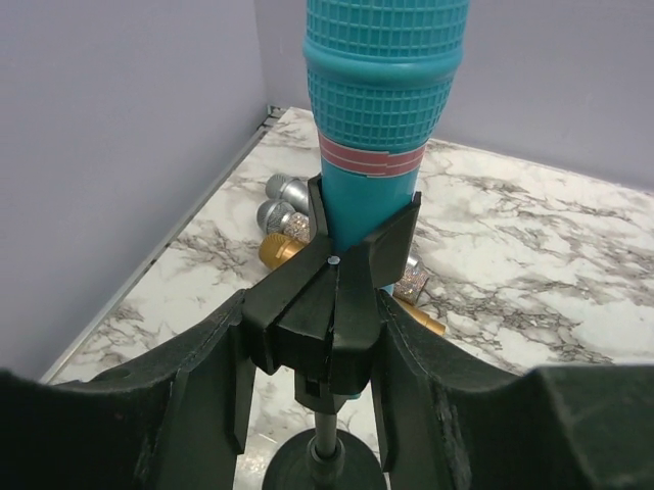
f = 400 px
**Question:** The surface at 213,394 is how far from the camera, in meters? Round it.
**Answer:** About 0.09 meters

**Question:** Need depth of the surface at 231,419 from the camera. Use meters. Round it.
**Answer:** About 0.10 meters

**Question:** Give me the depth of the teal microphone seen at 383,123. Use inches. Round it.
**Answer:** About 4 inches

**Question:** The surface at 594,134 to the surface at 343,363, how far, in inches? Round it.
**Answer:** About 26 inches

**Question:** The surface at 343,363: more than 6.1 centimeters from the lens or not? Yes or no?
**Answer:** Yes

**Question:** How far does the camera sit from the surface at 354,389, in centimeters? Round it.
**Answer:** About 11 centimeters

